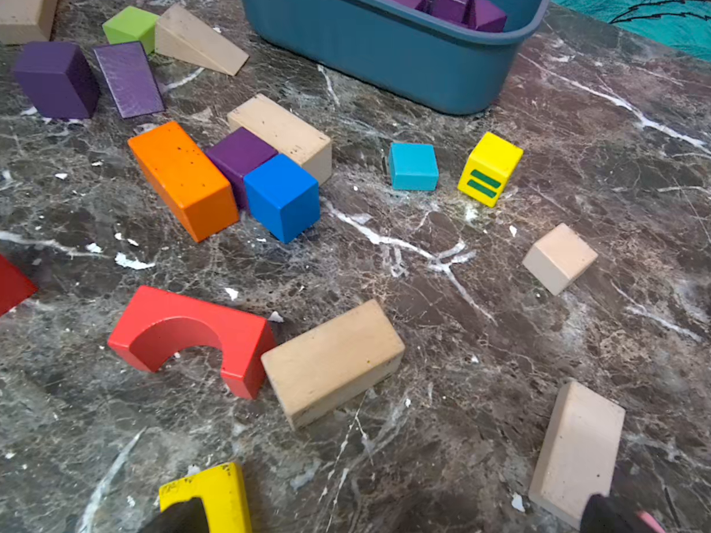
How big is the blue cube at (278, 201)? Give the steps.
Actual size ≈ 3.9 cm
Edges: (259, 221), (307, 173)
Size in pixels = √((307 - 259)² + (221 - 173)²) = 68 px
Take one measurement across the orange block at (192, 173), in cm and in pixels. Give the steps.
Actual size ≈ 3.2 cm
Edges: (161, 197), (209, 160)
Size in pixels = √((209 - 161)² + (197 - 160)²) = 61 px
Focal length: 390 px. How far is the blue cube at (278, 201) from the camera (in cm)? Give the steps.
Depth = focal length × actual size / size in pixels = 390 × 3.9 / 68 = 22.4 cm
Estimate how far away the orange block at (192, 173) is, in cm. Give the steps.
Depth = focal length × actual size / size in pixels = 390 × 3.2 / 61 = 20.5 cm
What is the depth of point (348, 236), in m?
0.244
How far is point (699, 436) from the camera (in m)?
0.211
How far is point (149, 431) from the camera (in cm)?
17.8
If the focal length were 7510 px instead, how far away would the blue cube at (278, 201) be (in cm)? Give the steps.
Depth = focal length × actual size / size in pixels = 7510 × 3.9 / 68 = 430.7 cm
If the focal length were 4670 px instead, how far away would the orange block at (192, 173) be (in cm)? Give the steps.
Depth = focal length × actual size / size in pixels = 4670 × 3.2 / 61 = 245.0 cm
